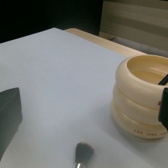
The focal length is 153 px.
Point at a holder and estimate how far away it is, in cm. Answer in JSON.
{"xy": [153, 94], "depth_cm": 18.1}
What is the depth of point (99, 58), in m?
0.439
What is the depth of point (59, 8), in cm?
110.8
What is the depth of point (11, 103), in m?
0.078
